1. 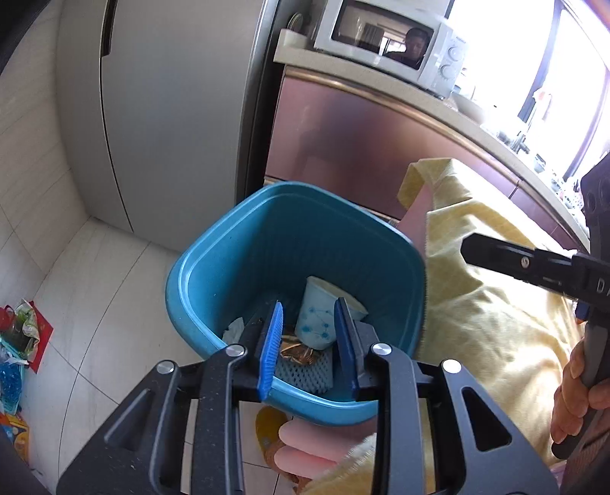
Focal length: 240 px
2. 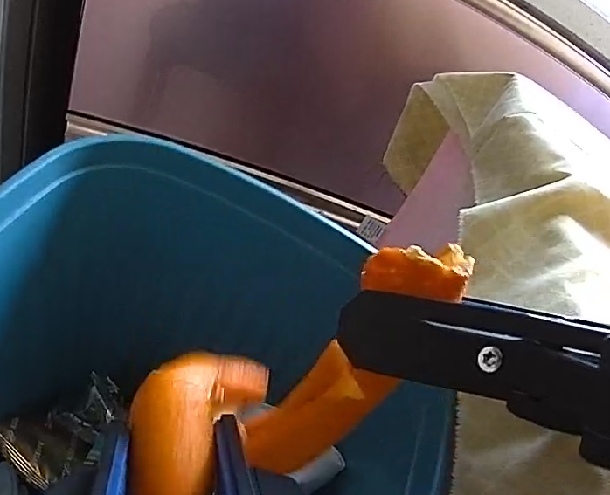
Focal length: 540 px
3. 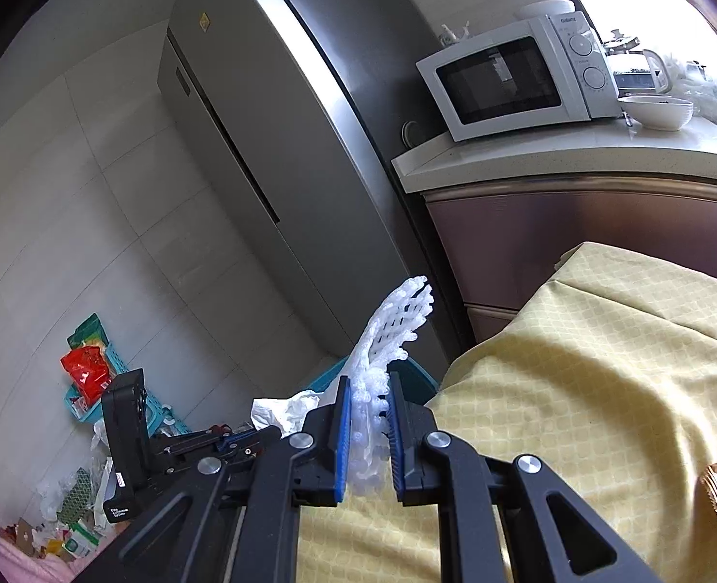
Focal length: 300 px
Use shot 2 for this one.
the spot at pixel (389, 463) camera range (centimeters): 19.6
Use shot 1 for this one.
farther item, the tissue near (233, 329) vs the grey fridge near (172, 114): grey fridge
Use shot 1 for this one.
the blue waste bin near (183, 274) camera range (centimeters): 15.1
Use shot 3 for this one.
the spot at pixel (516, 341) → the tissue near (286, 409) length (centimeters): 21.0
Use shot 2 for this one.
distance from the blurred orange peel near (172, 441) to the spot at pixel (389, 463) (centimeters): 11.9
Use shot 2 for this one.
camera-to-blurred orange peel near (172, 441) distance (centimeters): 10.2
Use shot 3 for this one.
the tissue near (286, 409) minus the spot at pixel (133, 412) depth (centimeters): 10.6
